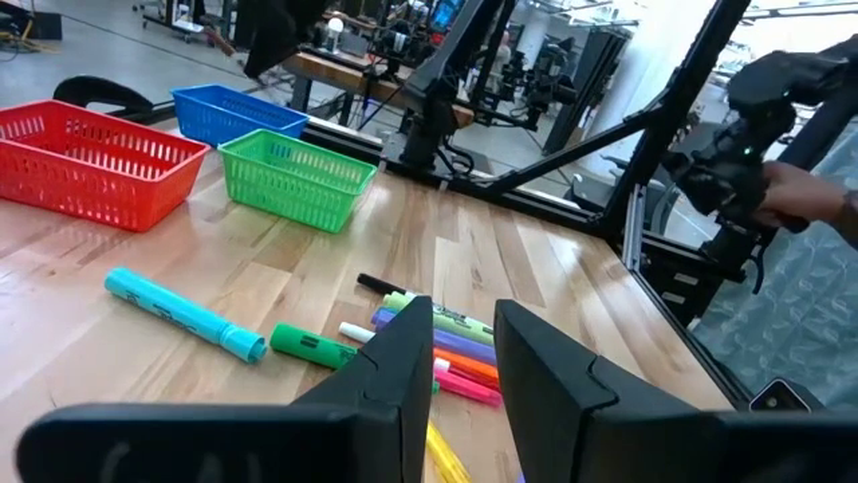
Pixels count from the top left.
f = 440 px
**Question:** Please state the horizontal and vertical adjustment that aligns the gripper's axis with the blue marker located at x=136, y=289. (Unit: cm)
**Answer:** Shift 21.8 centimetres left and 7.5 centimetres down.

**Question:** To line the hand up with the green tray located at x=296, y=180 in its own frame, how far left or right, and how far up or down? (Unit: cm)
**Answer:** It's 15.3 centimetres left and 3.5 centimetres down.

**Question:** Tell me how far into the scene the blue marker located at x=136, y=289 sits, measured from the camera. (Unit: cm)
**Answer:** The depth is 30.0 centimetres.

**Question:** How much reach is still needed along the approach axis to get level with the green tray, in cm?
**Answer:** Still 35.4 centimetres.

